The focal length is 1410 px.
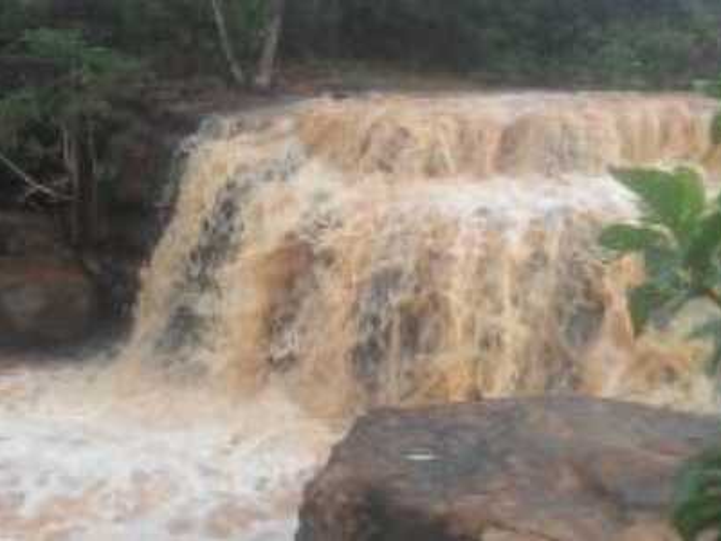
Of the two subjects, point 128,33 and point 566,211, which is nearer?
point 566,211

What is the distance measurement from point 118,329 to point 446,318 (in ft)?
8.50

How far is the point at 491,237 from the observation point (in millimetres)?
7205

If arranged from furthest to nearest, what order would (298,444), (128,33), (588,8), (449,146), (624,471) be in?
(588,8) > (128,33) > (449,146) > (298,444) > (624,471)

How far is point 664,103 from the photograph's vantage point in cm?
895

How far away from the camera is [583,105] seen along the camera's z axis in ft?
29.4

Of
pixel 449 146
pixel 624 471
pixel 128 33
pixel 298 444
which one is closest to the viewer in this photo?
pixel 624 471

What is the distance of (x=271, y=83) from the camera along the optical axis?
10911 millimetres

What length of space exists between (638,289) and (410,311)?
5.75m

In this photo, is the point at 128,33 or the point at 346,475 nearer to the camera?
the point at 346,475

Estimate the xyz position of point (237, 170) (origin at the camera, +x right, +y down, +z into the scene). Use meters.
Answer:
(-0.73, -0.59, 8.36)

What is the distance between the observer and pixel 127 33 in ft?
34.2

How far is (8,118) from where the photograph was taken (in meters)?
8.88

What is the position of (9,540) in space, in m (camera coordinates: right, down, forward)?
(-1.37, 1.06, 5.50)

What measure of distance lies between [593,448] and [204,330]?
4.43m

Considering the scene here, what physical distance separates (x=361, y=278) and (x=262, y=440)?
1.09 m

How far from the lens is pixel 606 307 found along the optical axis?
698 cm

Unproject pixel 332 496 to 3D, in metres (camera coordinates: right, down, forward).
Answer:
(-0.07, 0.61, 3.78)

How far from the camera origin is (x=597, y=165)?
324 inches

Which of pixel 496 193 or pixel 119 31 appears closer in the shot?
pixel 496 193

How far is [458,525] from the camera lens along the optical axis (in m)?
3.48

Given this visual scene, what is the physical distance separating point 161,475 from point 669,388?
246 centimetres

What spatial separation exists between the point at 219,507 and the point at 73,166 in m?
3.81
